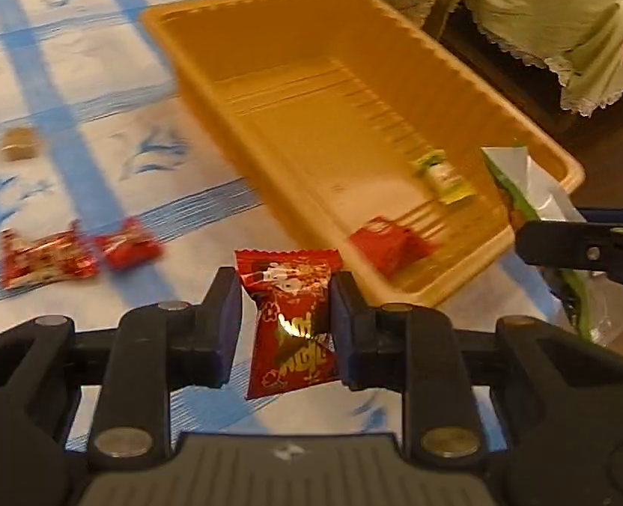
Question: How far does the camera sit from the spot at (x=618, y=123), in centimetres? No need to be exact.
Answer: 215 cm

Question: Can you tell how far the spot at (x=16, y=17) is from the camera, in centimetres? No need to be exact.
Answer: 41 cm

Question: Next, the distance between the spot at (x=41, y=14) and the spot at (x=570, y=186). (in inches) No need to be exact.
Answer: 18 in

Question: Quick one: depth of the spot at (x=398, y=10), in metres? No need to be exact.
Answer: 0.88 m

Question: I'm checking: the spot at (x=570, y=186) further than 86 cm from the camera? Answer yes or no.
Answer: No

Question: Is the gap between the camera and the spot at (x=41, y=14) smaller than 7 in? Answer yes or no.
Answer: No

